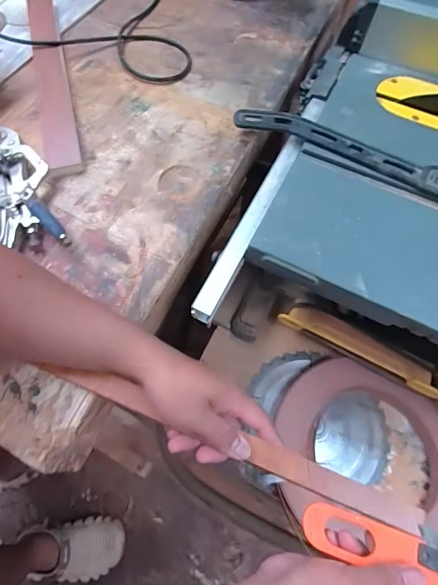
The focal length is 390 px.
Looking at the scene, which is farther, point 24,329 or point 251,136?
point 251,136

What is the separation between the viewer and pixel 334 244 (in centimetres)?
46.8

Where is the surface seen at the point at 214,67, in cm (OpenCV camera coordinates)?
(-0.8, -37.8, 61.1)

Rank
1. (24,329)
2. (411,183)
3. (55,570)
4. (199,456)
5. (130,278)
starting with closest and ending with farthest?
(24,329) < (199,456) < (130,278) < (411,183) < (55,570)

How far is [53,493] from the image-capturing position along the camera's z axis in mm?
1122

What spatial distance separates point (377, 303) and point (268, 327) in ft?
1.06

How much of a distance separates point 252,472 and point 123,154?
52.7cm

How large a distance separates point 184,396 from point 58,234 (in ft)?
0.79

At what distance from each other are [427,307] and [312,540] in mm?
256

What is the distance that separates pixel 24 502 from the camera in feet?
3.64

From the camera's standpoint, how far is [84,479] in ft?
3.68

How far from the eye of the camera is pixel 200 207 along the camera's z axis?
498mm

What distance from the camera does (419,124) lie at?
552 millimetres

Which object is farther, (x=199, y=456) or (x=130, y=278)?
(x=130, y=278)

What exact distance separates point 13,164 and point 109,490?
3.122 feet

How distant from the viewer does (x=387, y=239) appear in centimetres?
47.4

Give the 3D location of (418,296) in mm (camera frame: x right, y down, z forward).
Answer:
(217, 0, 450)

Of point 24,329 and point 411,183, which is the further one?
point 411,183

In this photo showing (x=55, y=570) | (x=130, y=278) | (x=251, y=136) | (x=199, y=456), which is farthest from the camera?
(x=55, y=570)

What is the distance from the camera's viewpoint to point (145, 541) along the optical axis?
1115 mm

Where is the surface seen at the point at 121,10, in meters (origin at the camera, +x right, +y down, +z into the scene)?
(-0.182, -0.529, 0.657)

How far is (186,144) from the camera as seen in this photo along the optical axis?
54.5 centimetres

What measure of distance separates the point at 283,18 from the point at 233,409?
26.76 inches
